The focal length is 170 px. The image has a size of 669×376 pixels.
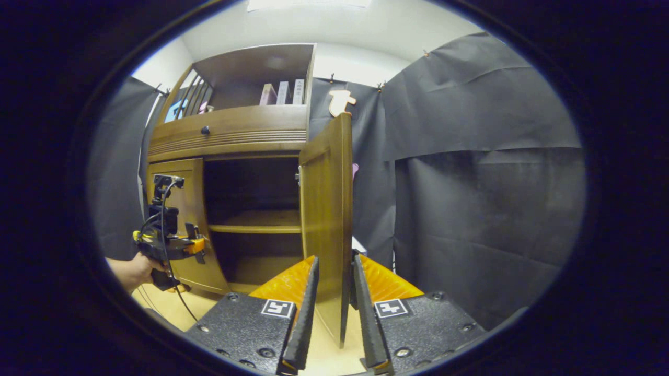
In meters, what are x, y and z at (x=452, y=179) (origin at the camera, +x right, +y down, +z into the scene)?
(0.474, -0.056, 0.561)

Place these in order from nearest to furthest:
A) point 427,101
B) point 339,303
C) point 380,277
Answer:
point 380,277 < point 339,303 < point 427,101

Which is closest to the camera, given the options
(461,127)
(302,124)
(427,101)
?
(302,124)

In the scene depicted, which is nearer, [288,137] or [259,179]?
[288,137]

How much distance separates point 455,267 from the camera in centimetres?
48.8

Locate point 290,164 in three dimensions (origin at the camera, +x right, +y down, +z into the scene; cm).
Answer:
(-18.8, -13.0, 67.7)

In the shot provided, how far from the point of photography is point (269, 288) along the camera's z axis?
8.3 centimetres

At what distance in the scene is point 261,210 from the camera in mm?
621

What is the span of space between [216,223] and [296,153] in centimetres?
32.9

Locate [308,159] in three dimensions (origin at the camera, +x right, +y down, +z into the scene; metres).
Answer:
(-0.045, -0.061, 0.268)

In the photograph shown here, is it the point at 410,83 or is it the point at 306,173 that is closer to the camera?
the point at 306,173

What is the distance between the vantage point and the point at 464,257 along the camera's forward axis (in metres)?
0.464

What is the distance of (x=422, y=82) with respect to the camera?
604 mm

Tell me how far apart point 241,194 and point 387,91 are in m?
1.191

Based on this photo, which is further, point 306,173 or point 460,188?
point 460,188

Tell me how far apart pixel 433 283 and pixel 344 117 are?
2.725 ft

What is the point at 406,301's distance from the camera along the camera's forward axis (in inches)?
2.42

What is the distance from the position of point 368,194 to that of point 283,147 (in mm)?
731

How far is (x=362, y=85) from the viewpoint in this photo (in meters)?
1.054

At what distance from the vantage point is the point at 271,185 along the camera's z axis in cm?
66.3

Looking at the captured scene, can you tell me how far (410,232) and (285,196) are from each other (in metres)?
0.683

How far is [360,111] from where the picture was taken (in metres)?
1.020

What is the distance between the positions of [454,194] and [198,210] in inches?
33.63
